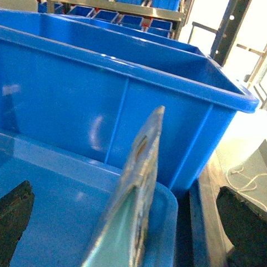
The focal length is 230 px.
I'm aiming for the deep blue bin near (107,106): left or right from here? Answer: Left
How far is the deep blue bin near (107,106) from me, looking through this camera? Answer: 27.9 cm
